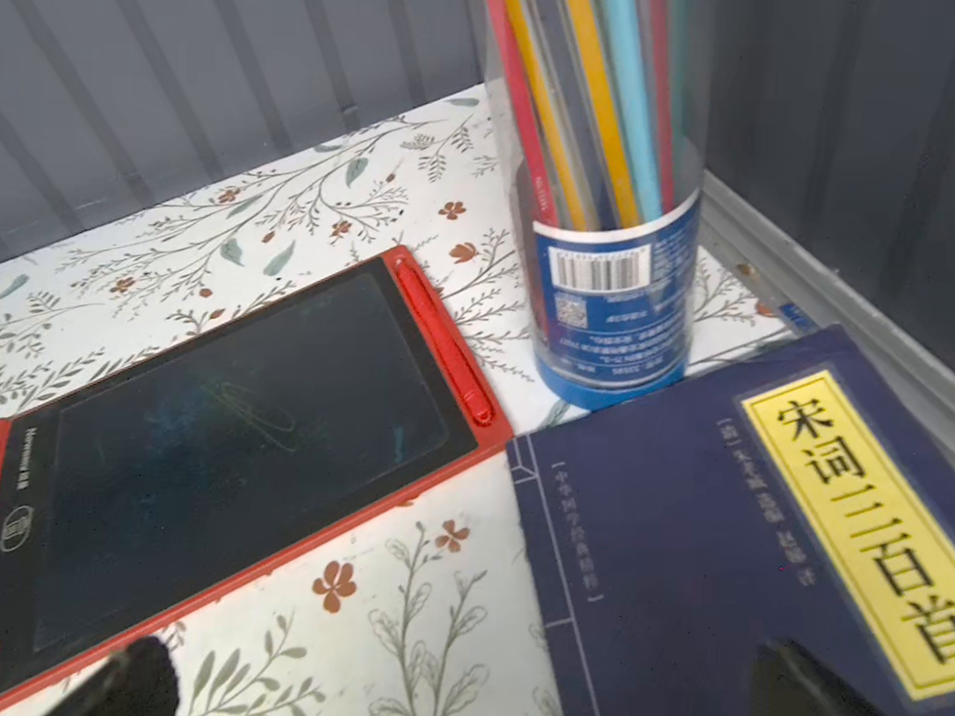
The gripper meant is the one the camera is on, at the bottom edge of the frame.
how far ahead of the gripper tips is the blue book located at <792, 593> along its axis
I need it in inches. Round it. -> 2 in from the fingertips.
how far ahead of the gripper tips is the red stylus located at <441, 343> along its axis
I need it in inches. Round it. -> 7 in from the fingertips.
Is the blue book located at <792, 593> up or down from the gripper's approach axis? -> Move down.
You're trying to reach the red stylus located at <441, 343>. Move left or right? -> Left, judging by the image.
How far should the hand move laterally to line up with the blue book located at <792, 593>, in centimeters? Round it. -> 9 cm right, more or less.
